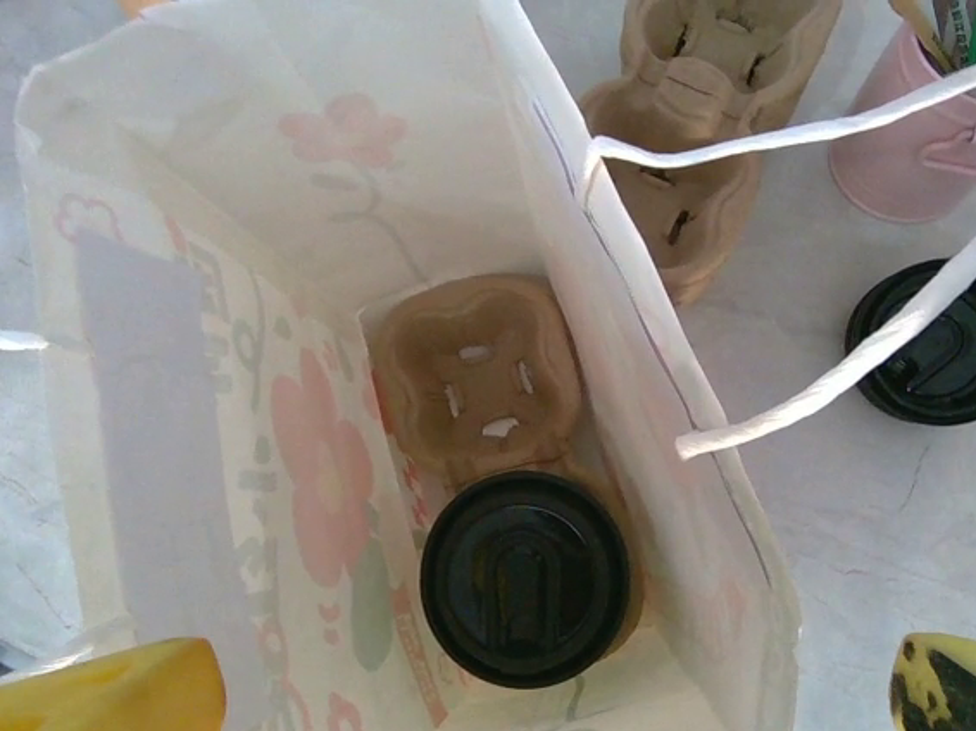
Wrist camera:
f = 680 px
**Question:** Set the gripper width for the takeout coffee: how wide is it?
**Answer:** about 9 centimeters

**Question:** Which is farther away in this picture, the brown pulp carrier or the white flower-print paper bag?
**Answer:** the brown pulp carrier

**Question:** Which one is closer up, the takeout coffee or the loose black lid?
**Answer:** the takeout coffee

**Question:** Distance, the white flower-print paper bag @ [173, 345] to the takeout coffee @ [525, 578]?
**Answer:** about 15 centimeters

